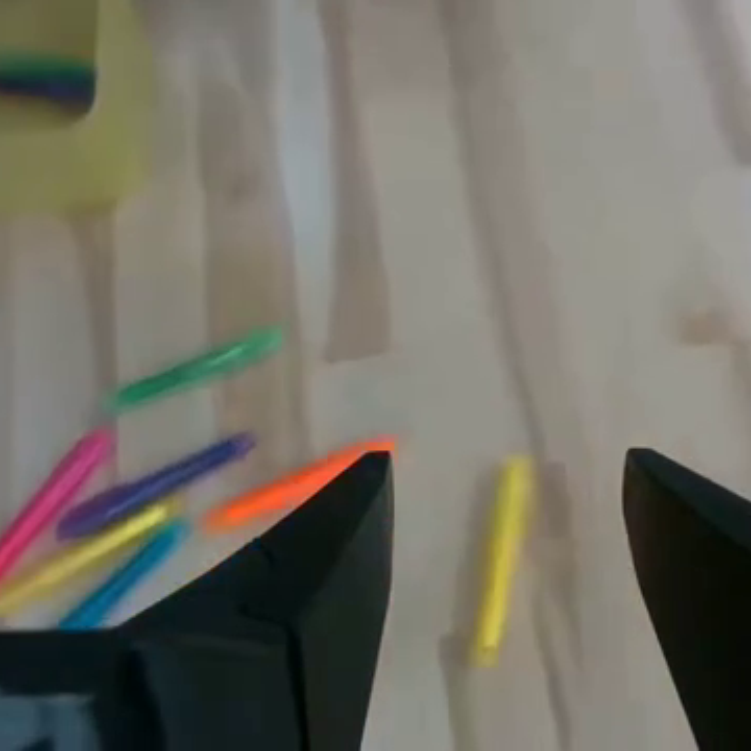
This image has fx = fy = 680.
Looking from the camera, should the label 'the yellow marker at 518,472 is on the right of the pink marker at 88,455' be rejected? no
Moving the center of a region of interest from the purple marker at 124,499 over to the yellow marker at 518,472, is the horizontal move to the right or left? right
